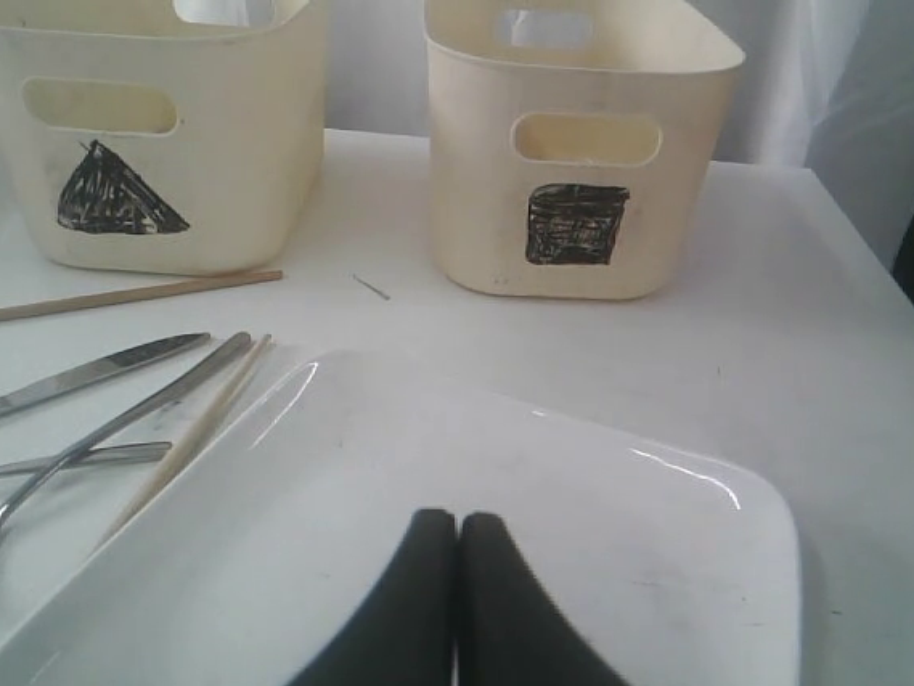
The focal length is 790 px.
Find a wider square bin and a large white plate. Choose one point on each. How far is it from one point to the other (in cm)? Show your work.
Wider square bin: pixel (526, 148), depth ~ 48.6 cm
Large white plate: pixel (664, 550), depth ~ 33.4 cm
Gap across the image ~ 21.2 cm
Depth gap = 48.6 - 33.4 = 15.2 cm
Distance = sqrt(gap across the image**2 + depth gap**2) = sqrt(21.2**2 + 15.2**2) = 26.1 cm
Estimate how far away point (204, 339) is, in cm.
45.6
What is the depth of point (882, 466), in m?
0.392
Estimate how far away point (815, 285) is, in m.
0.537
